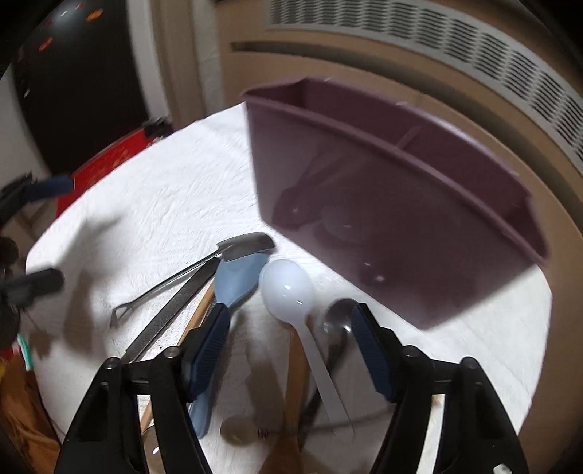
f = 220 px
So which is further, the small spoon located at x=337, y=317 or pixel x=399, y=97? pixel x=399, y=97
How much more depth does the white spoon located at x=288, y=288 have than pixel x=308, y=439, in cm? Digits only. 6
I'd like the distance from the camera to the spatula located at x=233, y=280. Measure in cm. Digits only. 16
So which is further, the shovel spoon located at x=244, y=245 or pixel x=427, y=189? shovel spoon located at x=244, y=245
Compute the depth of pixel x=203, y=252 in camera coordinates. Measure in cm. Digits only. 18
